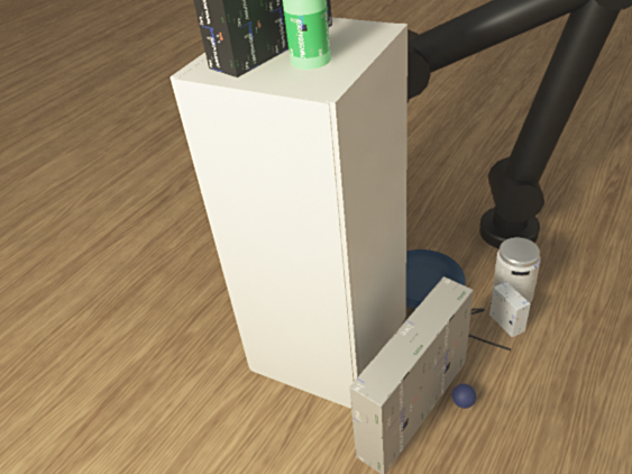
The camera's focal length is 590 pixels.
Find the depth of the ball @ [464, 395]. Give it in centimeters.
Approximately 102.5 centimetres.

Find the depth of the box @ [410, 374]. Give it in centimeters.
Approximately 89.1 centimetres.

Find the depth of the bottle @ [307, 19]. Give it in centimeters.
Approximately 70.1 centimetres.

Find the depth of point [234, 337]. Give it in centimeters.
Approximately 122.6 centimetres.

Find the depth of point [345, 368]. Give it in centimeters.
Approximately 100.0 centimetres.

Find the depth of point [411, 306]. Give it in centimeters.
Approximately 121.8 centimetres.

Order point [432, 345] and point [157, 78] by distance to the camera: which is closest?
Point [432, 345] is the nearer one.

